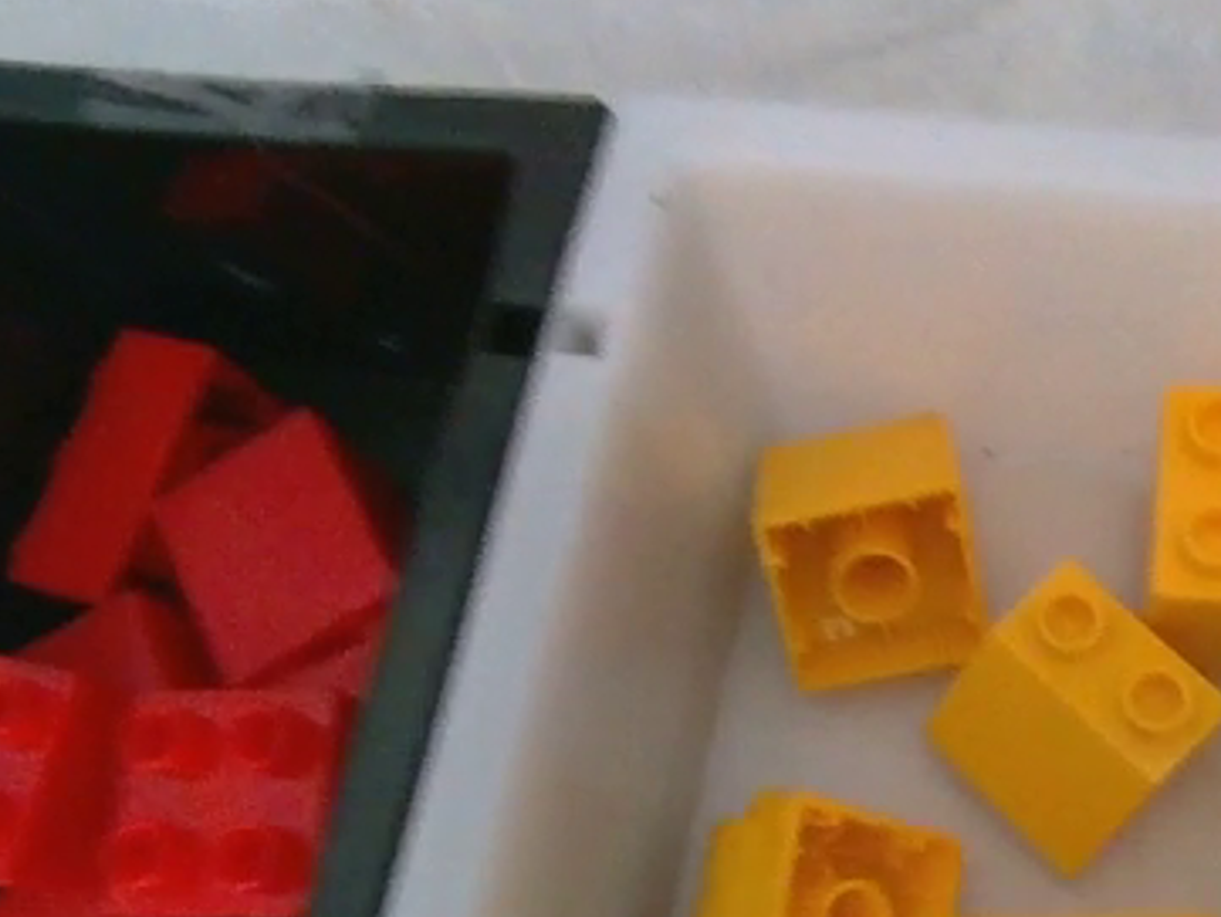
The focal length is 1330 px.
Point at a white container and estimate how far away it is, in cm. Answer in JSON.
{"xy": [786, 272], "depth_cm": 18.2}
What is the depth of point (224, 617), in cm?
21.0
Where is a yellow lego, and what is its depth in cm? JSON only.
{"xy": [1073, 712], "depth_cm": 18.3}
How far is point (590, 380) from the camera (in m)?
0.160
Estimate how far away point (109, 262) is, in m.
0.221
